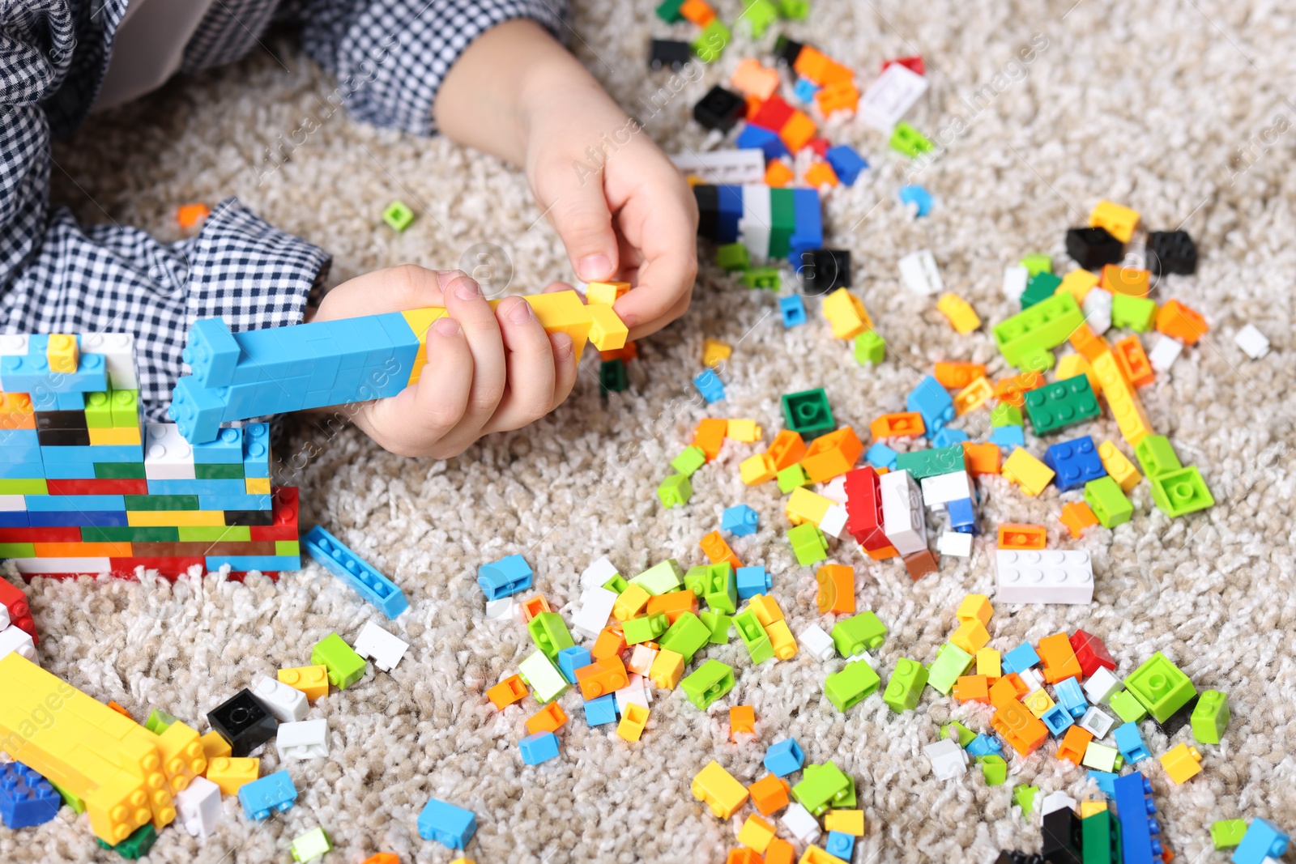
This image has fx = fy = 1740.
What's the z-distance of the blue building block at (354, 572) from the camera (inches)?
approx. 21.0 inches
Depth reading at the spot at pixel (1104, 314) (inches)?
approx. 23.8 inches
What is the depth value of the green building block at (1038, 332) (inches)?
approx. 23.3 inches
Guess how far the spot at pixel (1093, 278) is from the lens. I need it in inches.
approx. 24.0 inches
